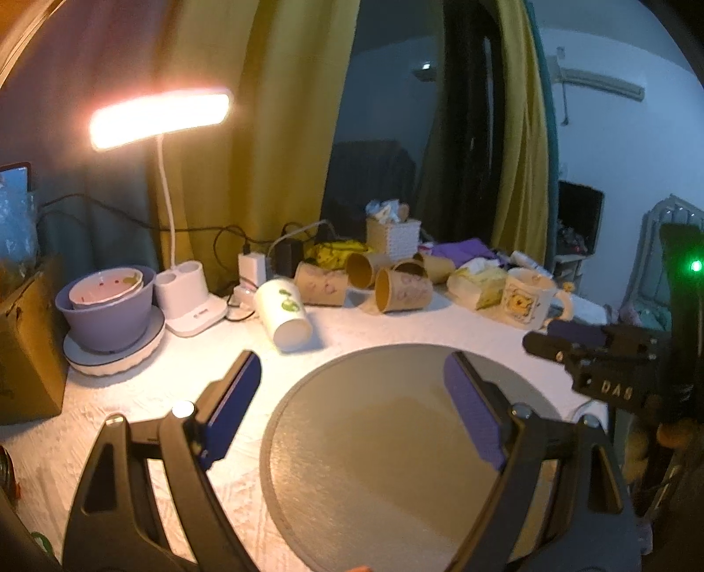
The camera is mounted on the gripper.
Question: Work out how far the surface at x=138, y=340 is from the camera's viewpoint. In centimetres, please.
Answer: 26.7 cm

Question: Work out how far the surface at x=327, y=64 is from the camera's viewpoint. In centimetres, please.
Answer: 36.0 cm

Question: Work out how far the surface at x=482, y=206 is from the camera's viewpoint. In centimetres, please.
Answer: 110.1 cm

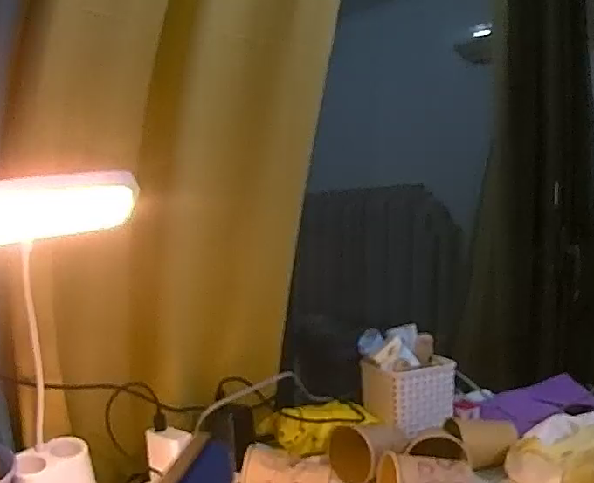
Question: Work out how far the surface at x=487, y=113 is from the camera's viewpoint. In centimetres, please.
Answer: 125.8 cm

Question: Work out how far the surface at x=386, y=177 is from the camera's viewpoint. In centimetres, please.
Answer: 102.4 cm

Question: Work out how far the surface at x=267, y=67 is from the camera's viewpoint. In centimetres, please.
Answer: 56.6 cm

